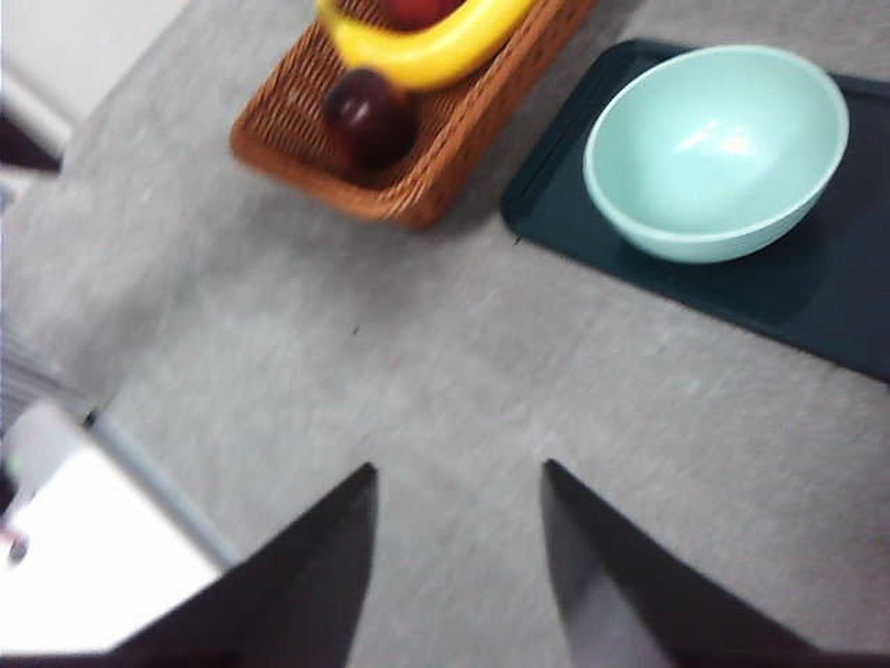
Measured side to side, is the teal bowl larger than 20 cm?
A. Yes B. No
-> B.
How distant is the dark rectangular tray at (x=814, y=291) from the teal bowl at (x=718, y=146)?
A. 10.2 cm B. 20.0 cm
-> A.
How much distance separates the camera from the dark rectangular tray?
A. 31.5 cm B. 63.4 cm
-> A.
